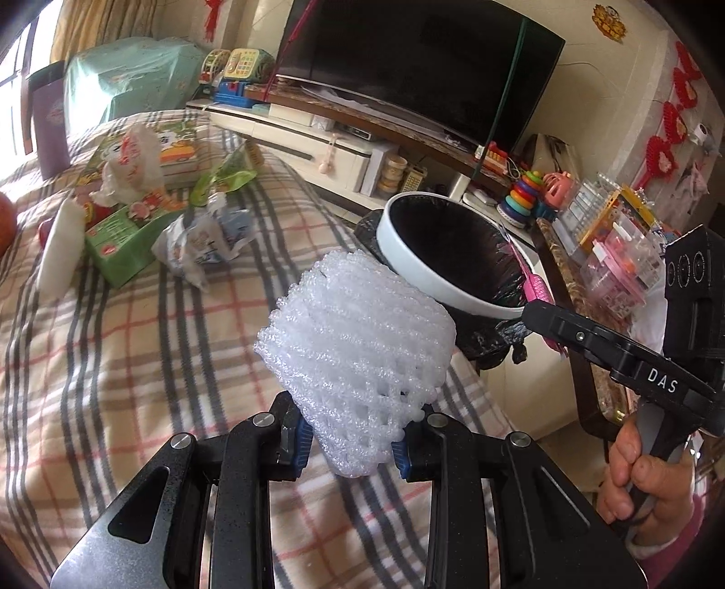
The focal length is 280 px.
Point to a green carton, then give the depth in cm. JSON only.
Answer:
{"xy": [120, 234], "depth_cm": 15.7}

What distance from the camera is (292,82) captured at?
3.704 feet

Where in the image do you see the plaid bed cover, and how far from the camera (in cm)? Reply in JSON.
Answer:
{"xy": [113, 363], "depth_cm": 12.2}

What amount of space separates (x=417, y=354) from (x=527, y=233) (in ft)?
3.822

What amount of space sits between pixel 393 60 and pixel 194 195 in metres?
1.187

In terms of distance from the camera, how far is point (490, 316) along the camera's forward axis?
0.225m

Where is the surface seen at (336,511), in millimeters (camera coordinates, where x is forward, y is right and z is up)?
(116, -7, -113)

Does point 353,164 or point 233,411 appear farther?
point 353,164

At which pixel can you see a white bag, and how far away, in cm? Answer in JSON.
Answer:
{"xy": [132, 163], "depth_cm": 17.0}

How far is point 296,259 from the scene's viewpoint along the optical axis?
0.752ft

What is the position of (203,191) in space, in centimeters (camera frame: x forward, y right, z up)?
(25.7, -15.7, 11.4)

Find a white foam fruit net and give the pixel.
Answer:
[358,358]

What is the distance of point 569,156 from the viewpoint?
2.850 ft

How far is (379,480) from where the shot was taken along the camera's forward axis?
0.135 m

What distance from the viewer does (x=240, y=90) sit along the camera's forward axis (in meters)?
1.071

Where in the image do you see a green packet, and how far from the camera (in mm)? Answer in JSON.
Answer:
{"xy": [227, 179], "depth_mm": 243}

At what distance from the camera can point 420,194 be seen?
340mm

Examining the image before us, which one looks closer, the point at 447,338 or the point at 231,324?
the point at 447,338

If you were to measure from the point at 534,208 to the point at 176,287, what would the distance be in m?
1.194

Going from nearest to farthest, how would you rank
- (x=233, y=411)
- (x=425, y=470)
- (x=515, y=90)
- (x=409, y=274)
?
(x=425, y=470) < (x=233, y=411) < (x=409, y=274) < (x=515, y=90)

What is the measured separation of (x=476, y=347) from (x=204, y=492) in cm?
24.8

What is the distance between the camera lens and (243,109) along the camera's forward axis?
3.636ft
